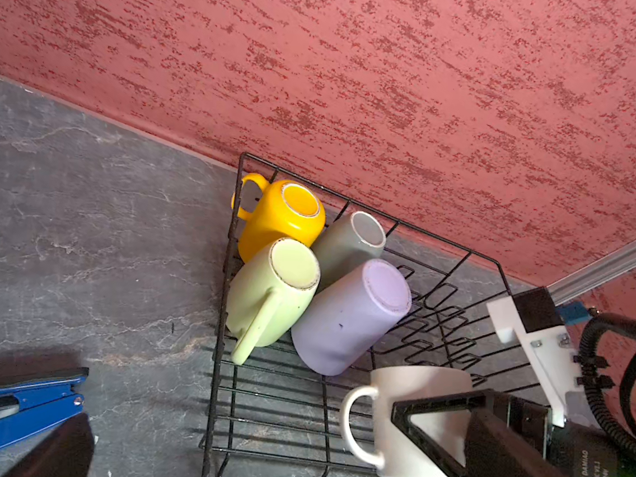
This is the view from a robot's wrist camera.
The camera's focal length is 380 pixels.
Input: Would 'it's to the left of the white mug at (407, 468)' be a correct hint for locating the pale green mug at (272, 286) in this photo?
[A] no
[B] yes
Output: [B] yes
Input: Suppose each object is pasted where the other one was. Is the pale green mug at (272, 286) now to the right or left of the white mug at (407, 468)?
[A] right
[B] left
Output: [A] right
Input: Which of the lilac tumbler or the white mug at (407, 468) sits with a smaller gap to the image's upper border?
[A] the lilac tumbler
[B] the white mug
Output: [A] the lilac tumbler
